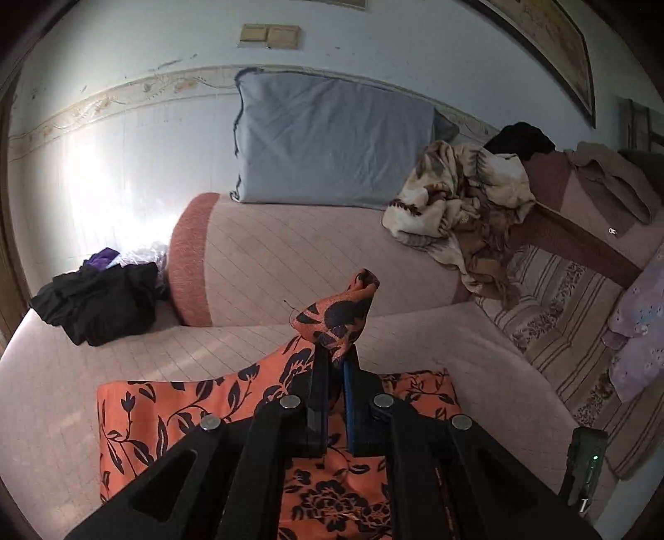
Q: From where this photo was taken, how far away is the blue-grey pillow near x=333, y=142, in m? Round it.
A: 0.52m
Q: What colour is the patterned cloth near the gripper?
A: Orange with black
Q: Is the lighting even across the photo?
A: No, brighter at the left wall
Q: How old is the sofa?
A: Can't tell from the photo
